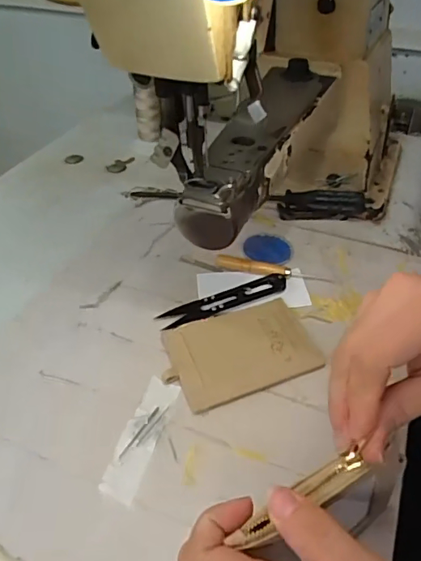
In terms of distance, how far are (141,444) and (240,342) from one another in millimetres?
103

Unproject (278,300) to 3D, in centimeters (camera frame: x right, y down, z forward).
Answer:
(6.0, 1.7, 42.7)

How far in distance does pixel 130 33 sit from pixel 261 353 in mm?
249

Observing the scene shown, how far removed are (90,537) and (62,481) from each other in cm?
3.9

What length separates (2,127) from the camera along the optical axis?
61.89 inches

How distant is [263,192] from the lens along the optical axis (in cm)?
34.3

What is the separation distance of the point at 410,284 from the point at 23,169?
52.1cm

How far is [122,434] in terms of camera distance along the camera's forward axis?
0.343 m

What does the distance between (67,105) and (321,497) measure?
1.447 metres

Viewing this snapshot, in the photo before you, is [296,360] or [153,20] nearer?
[153,20]

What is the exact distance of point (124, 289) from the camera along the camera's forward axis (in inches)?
17.52

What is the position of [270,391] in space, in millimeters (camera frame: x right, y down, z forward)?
(45, 81, 367)

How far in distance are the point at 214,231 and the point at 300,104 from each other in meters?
0.164

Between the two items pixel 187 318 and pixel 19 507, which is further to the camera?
pixel 187 318

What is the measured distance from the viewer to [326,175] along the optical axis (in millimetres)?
537

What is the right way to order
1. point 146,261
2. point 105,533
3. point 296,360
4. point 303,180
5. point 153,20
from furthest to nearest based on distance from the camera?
point 303,180, point 146,261, point 296,360, point 105,533, point 153,20

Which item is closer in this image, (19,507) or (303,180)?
(19,507)

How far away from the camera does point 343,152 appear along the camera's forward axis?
51.6 cm

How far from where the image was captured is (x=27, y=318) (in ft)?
1.375

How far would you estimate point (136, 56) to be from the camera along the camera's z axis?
224 millimetres

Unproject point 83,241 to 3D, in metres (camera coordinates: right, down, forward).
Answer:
(-0.126, -0.041, 0.498)

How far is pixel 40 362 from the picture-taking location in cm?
38.4

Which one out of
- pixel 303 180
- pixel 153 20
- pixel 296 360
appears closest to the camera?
pixel 153 20
